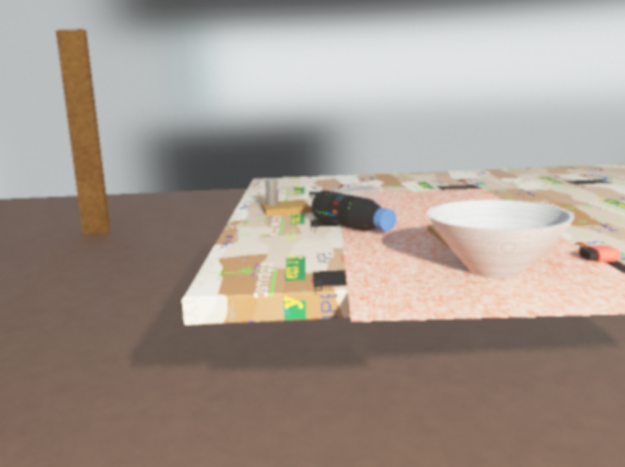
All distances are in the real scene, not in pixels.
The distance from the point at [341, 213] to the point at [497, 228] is 230 millimetres.
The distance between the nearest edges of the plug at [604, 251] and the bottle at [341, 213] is 228 millimetres.
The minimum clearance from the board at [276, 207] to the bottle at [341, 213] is 60 millimetres.
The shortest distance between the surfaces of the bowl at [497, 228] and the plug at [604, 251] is 56 millimetres.
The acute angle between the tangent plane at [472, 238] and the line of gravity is 33 degrees.
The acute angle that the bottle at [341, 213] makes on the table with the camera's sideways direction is 54 degrees.
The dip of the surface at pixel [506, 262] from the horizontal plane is 51 degrees.
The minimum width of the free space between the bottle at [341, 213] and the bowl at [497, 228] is 112 millimetres.
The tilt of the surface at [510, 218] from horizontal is 55 degrees.
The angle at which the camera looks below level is 14 degrees.
